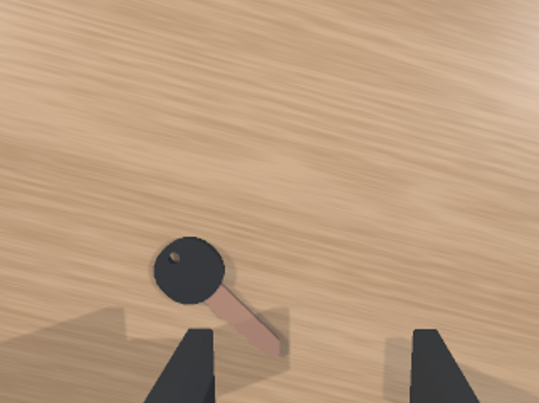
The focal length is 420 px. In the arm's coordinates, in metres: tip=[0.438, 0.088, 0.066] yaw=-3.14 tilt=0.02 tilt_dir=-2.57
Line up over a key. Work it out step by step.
Key: at (209, 287)
Where the gripper would land: (311, 300)
Offset right in the picture ≈ -0.034 m
Offset up in the picture ≈ 0.006 m
Picture right, in the arm's axes = (cos(yaw), sin(yaw)) = (cos(-3.14), sin(-3.14)) = (-1.000, -0.002)
Picture up, in the arm's axes = (-sin(yaw), cos(yaw)) = (0.002, -1.000)
Move = offset right × picture right + offset up × picture up = -0.034 × (-1.000, -0.002) + 0.006 × (0.002, -1.000) = (0.034, -0.006) m
Target = tip + move = (0.438, 0.088) + (0.034, -0.006) = (0.472, 0.082) m
Distance to move = √(0.034² + (-0.006)²) = 0.035 m
Lined up before moving (within 0.02 m)? 0.035 ≥ 0.02, so no
